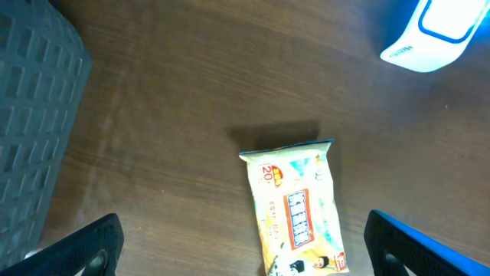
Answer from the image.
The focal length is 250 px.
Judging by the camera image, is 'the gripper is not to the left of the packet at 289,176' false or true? False
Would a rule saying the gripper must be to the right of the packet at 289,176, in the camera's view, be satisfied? No
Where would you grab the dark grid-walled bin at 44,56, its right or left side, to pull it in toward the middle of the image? Right
